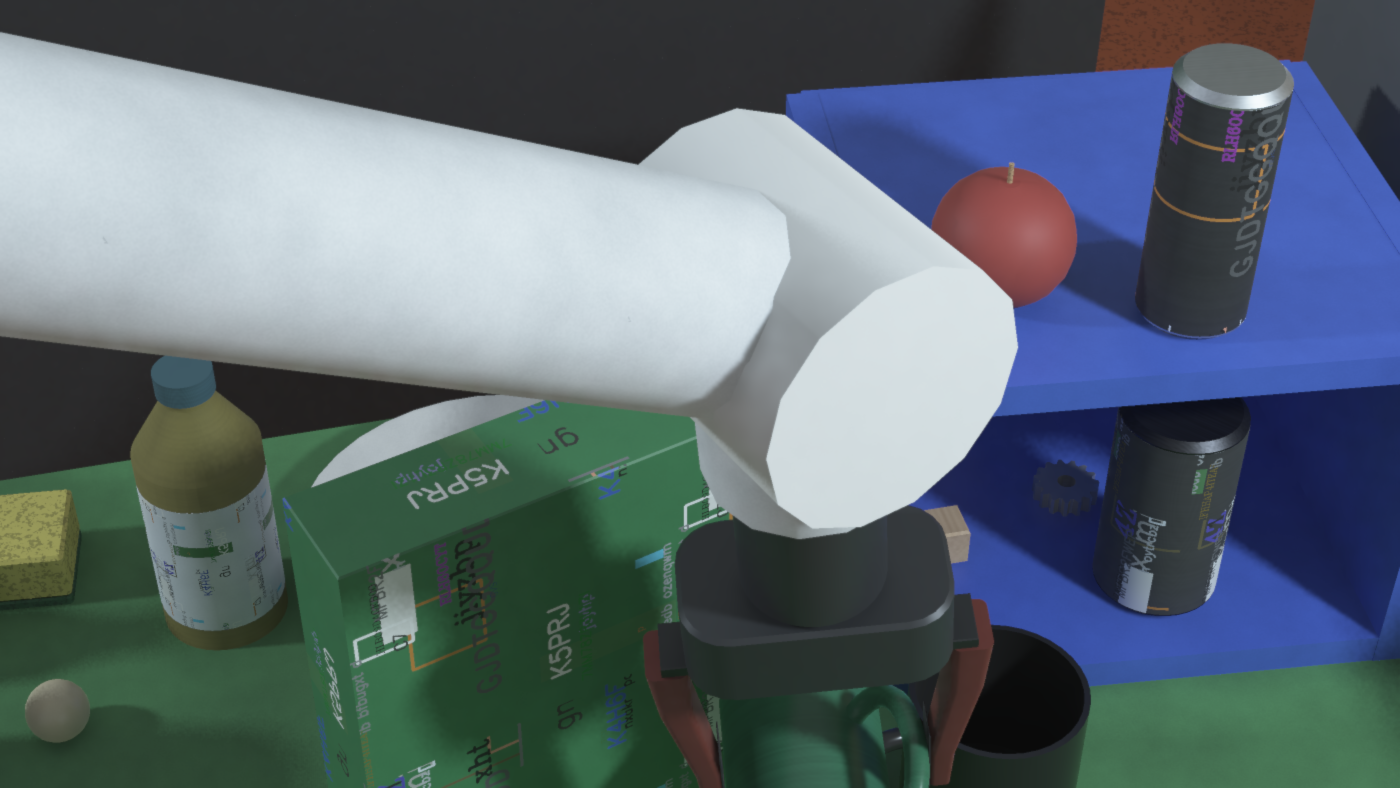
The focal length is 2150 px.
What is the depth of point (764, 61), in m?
1.597
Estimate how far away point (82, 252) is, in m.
0.507
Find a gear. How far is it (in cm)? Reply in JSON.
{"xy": [1065, 488], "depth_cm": 121.0}
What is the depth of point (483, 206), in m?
0.575
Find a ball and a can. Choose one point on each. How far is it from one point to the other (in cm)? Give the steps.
Ball: pixel (57, 710), depth ≈ 107.8 cm
Can: pixel (1169, 502), depth ≈ 109.1 cm
Gap across the image ≈ 56.9 cm
Depth gap = 109.1 − 107.8 = 1.3 cm
Distance = √(gap across the image² + depth gap²) = √(56.9² + 1.3²) = 56.9 cm
